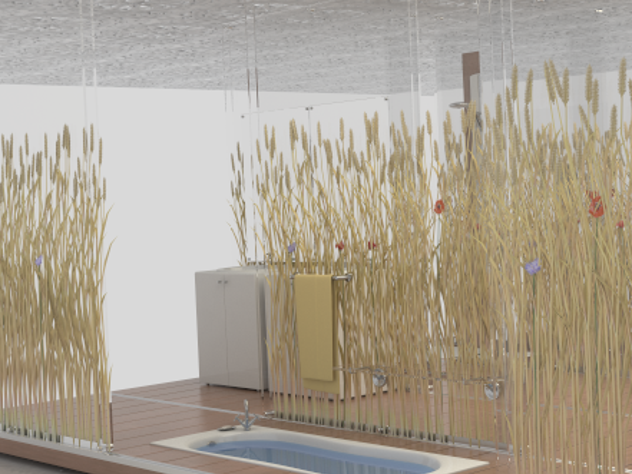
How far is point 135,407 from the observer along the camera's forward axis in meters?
8.03

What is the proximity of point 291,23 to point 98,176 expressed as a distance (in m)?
1.47

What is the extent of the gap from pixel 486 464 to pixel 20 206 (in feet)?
9.39

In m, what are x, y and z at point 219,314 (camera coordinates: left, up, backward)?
(0.66, -0.53, -8.76)

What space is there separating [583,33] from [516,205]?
65 centimetres

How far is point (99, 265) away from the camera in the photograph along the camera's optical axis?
6.57 meters

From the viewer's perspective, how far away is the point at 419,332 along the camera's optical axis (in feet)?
21.7

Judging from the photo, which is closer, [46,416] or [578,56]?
[578,56]

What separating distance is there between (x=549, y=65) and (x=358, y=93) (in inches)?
94.1

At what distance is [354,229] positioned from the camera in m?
6.90

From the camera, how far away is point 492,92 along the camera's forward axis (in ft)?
15.4

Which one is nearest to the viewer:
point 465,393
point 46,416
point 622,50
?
point 622,50

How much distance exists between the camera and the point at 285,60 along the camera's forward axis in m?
7.20

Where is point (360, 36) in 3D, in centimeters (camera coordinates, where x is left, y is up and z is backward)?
(-23, 106, -680)

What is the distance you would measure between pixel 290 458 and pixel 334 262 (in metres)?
1.14

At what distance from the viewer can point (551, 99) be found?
4.52 m

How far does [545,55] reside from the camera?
453 centimetres

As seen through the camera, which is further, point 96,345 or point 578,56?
point 96,345

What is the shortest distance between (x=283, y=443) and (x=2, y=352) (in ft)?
5.56

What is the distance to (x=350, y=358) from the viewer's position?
6974mm

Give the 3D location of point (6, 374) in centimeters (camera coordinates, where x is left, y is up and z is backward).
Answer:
(177, -79, -715)

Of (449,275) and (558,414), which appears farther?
(449,275)

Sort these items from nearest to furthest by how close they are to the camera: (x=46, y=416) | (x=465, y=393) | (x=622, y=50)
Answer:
(x=622, y=50) → (x=465, y=393) → (x=46, y=416)
